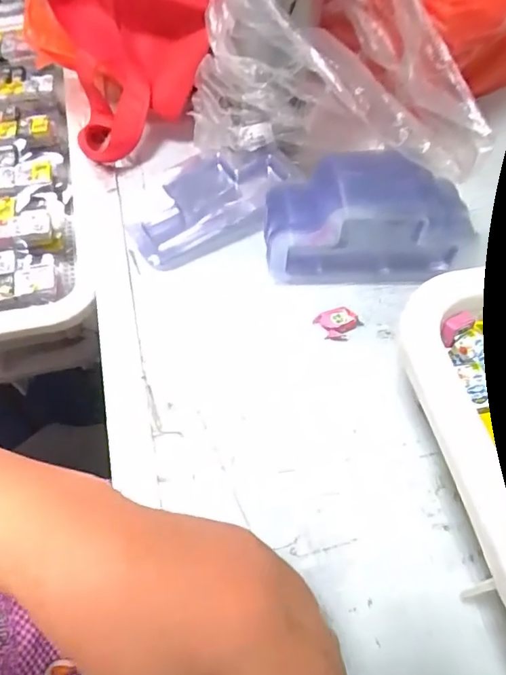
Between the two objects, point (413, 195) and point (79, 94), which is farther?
point (79, 94)

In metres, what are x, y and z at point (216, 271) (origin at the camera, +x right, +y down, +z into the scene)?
(-0.028, -0.050, 0.379)

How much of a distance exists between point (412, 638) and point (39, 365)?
0.44m

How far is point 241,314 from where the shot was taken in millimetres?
355

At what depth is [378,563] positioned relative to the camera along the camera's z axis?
0.872ft

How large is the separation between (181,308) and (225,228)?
7.2 cm

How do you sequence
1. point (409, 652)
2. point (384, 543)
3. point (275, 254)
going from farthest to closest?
point (275, 254) → point (384, 543) → point (409, 652)

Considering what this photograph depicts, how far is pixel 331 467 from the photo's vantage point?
0.29 metres

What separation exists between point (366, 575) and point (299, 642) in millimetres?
91

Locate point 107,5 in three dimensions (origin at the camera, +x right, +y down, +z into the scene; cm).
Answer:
(-12.1, -27.5, 41.5)

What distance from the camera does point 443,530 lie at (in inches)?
10.87

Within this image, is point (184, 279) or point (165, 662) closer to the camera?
point (165, 662)

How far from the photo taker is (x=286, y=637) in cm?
18.1

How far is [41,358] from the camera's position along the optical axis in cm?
53.7

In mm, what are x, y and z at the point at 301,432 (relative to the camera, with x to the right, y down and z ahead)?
(30, 58, 306)

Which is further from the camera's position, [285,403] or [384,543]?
[285,403]

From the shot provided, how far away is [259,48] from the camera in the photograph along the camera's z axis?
331 millimetres

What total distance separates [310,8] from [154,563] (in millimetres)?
379

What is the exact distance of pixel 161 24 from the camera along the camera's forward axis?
1.349 feet

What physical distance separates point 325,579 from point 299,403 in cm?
10.1

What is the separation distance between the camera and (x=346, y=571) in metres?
0.26

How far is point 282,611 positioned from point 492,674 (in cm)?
13.5

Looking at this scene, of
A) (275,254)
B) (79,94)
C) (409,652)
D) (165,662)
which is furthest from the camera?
(79,94)
